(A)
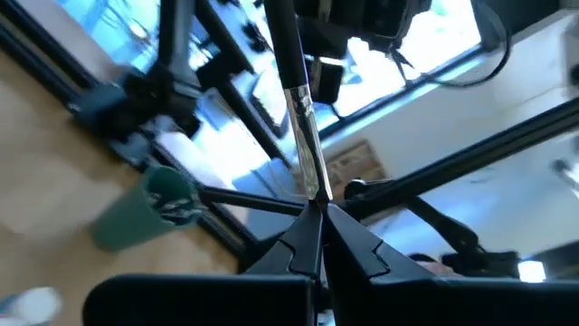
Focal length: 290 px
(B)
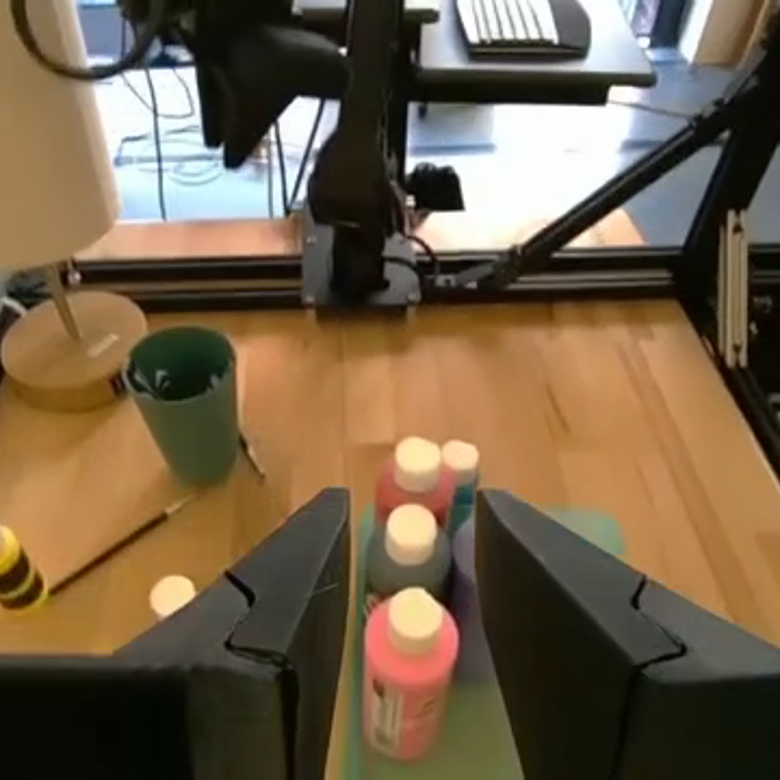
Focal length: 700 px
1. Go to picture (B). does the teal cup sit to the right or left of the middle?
left
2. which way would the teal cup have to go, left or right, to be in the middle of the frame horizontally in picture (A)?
right
